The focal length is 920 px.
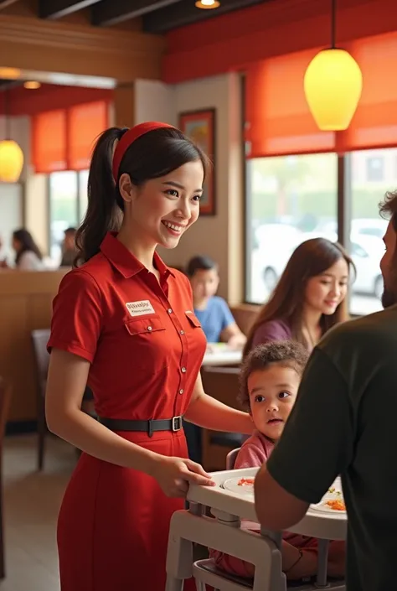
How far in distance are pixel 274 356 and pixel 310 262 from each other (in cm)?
159

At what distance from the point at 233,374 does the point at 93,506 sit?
250cm

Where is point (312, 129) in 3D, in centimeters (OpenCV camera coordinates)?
(78, -113, 627)

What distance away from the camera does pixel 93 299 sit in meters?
2.09

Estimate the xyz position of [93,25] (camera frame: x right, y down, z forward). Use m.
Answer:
(-0.82, -2.10, 7.17)

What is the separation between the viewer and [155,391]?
213cm

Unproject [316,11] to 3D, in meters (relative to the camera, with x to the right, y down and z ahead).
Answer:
(0.78, -1.87, 6.06)

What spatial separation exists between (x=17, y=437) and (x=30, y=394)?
358mm

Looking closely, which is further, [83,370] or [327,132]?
[327,132]

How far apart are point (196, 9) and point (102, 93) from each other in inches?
132

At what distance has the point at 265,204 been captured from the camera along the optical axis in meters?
7.21

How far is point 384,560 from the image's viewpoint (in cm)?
145

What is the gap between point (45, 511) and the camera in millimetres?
5270

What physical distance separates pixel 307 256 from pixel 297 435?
2.54 m

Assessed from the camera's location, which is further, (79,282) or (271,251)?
(271,251)

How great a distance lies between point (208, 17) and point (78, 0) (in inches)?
44.7

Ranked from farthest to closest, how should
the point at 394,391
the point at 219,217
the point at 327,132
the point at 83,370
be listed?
the point at 219,217 > the point at 327,132 > the point at 83,370 > the point at 394,391

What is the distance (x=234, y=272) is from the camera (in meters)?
7.22

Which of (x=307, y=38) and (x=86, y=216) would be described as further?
(x=307, y=38)

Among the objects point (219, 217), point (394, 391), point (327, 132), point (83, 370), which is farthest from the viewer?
point (219, 217)

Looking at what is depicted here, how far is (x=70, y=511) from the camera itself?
2.17 m

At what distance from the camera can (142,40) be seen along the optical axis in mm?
7461

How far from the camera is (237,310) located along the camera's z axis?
7.04m
